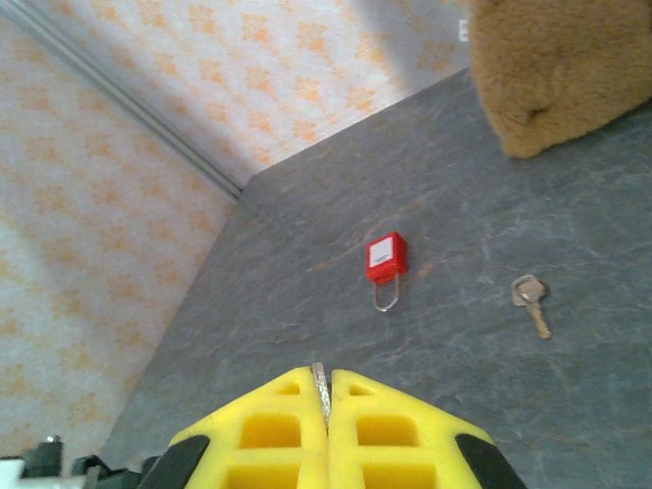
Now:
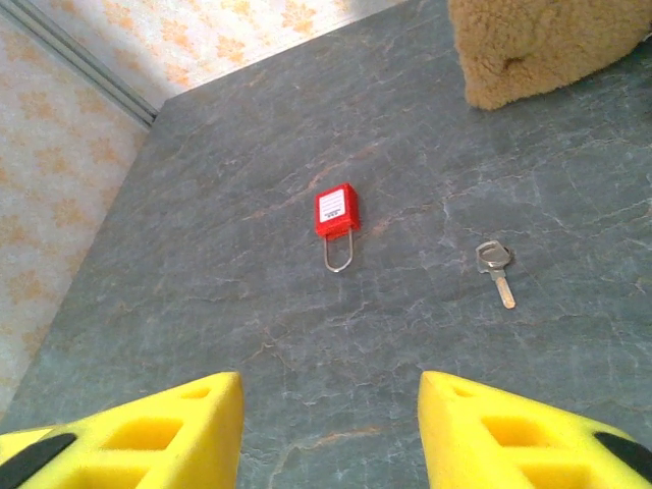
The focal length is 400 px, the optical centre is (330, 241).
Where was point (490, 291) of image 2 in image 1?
[526, 323]
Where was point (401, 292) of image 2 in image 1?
[442, 328]
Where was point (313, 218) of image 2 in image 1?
[365, 264]
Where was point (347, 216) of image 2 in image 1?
[394, 260]
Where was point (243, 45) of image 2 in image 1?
[315, 125]
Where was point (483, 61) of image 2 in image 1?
[506, 114]
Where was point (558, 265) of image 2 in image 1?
[594, 294]
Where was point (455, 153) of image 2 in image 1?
[495, 199]
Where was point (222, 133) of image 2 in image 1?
[294, 199]
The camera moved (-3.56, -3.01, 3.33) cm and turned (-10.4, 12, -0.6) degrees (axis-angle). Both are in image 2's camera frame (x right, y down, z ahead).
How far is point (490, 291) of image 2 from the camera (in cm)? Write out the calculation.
Same point in image 1: (526, 323)
Lens distortion: small
Without the rotation = (526, 323) rotated by (10.4, -12, 0.6) degrees = (427, 247)
Shift in x = 427 - 490 = -63 px
Pixels from centre = 427 - 330 = 97 px
Depth = (focal length * move right - pixels from centre * move ahead) / shift = (400 * (-3.56) - 97 * 3.33) / (-63) = (-1424 - 323.01) / (-63) = -1747.01 / (-63) = 27.7 cm
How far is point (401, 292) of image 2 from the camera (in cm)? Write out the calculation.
Same point in image 1: (442, 328)
Lens distortion: small
Without the rotation = (442, 328) rotated by (10.4, -12, 0.6) degrees = (353, 253)
Shift in x = 353 - 401 = -48 px
Pixels from centre = 353 - 330 = 23 px
Depth = (focal length * move right - pixels from centre * move ahead) / shift = (400 * (-3.56) - 23 * 3.33) / (-48) = (-1424 - 76.59) / (-48) = -1500.59 / (-48) = 31.3 cm
